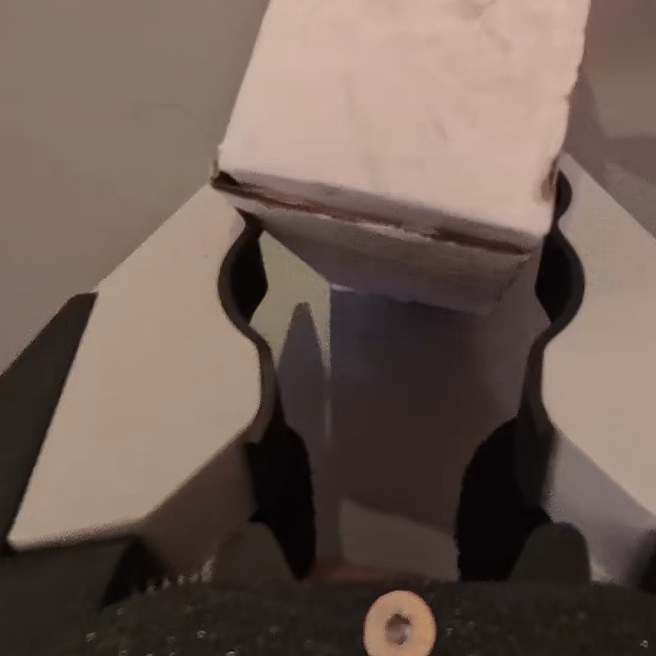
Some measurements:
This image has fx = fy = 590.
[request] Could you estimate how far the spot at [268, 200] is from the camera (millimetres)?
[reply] Approximately 93mm.
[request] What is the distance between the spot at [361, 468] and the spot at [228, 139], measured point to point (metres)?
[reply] Approximately 0.11m.
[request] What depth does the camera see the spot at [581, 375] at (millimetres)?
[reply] Approximately 77mm.
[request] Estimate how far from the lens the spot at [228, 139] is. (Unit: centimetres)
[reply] Approximately 9cm.
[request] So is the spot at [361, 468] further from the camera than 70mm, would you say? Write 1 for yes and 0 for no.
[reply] 1
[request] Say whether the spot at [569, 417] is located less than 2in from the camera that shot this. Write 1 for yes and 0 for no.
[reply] 0
